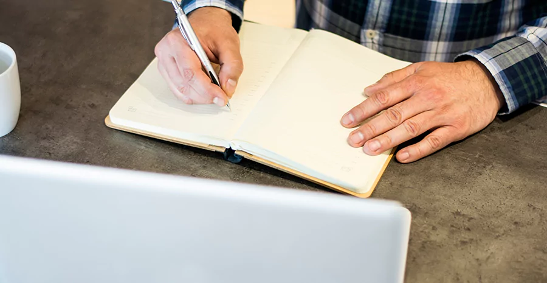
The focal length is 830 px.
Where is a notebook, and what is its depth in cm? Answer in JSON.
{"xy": [273, 108], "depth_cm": 94.2}
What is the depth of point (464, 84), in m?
0.969
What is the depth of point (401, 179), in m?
0.900
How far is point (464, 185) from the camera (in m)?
0.893
